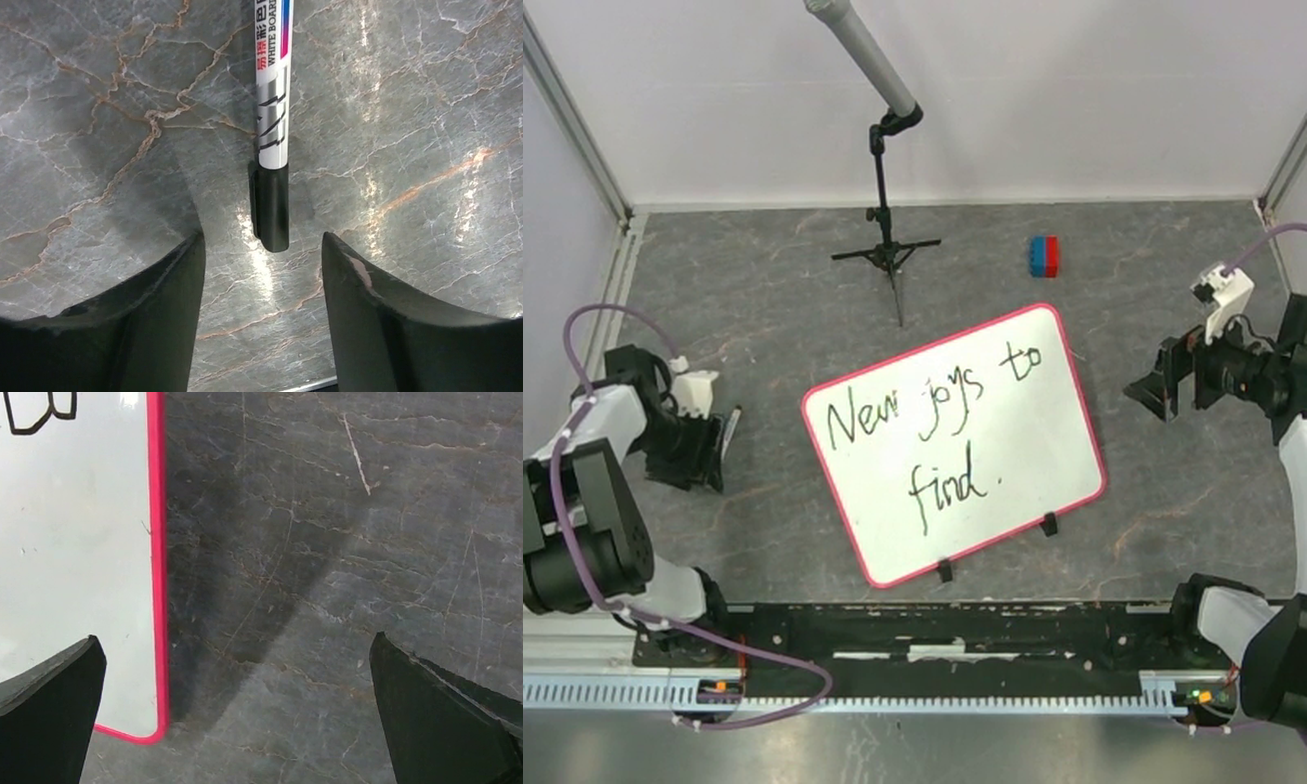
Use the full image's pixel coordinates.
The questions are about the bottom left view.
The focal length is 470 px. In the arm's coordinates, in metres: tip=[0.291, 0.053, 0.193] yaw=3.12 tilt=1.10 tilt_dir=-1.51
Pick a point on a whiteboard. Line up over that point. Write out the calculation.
Whiteboard: at (66, 572)
Spot straight below the gripper: (283, 672)
Gap right in the image ≈ -0.109 m
Gap up in the image ≈ 0.052 m
Image right, in the arm's axes = (cos(yaw), sin(yaw)) = (cos(3.12), sin(3.12)) = (-1.000, 0.022)
Image up, in the arm's axes = (-sin(yaw), cos(yaw)) = (-0.022, -1.000)
Move = gap right × image right + gap up × image up = -0.109 × (-1.000, 0.022) + 0.052 × (-0.022, -1.000) = (0.108, -0.054) m
Goal = tip + move = (0.291, 0.053) + (0.108, -0.054) = (0.399, -0.001) m
Length of the move = √(0.108² + (-0.054)²) = 0.121 m
Lined up before the move (within 0.02 m)? 0.121 ≥ 0.02, so no
